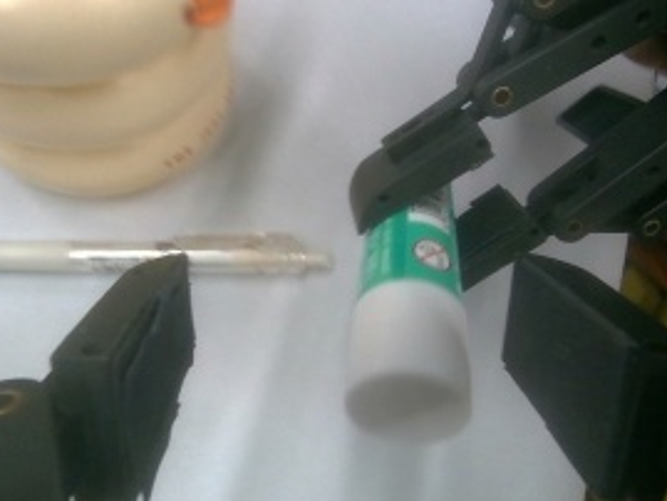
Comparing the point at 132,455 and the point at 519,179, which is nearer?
the point at 132,455

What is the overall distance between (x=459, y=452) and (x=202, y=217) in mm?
132

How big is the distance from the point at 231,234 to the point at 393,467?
0.341ft

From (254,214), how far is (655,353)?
0.167 meters

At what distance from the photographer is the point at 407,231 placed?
5.63 inches

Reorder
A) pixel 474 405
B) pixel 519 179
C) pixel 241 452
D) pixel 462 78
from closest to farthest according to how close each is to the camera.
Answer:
pixel 462 78 < pixel 241 452 < pixel 474 405 < pixel 519 179

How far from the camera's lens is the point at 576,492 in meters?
0.201

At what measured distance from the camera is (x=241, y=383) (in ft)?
0.631

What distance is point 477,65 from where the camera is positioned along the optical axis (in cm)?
13.6

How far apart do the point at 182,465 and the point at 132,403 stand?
0.398 ft

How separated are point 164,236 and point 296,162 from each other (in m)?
0.064

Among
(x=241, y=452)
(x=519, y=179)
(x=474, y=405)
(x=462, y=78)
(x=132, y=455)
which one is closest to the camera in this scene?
(x=132, y=455)

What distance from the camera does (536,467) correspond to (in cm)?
20.1

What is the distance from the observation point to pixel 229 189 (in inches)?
8.64

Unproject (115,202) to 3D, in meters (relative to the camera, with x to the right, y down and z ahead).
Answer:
(-0.087, -0.019, 0.208)

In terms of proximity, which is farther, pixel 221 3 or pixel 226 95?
pixel 226 95

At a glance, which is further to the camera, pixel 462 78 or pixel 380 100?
pixel 380 100

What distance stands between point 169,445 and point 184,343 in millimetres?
103

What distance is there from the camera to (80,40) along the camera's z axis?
0.429 ft

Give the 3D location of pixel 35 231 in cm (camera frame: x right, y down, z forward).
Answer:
(-11.4, -0.7, 19.8)

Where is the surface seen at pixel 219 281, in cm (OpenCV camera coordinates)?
(-4.4, 1.2, 20.4)

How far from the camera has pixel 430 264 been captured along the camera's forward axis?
0.135 m

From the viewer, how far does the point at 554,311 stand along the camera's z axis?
0.087m
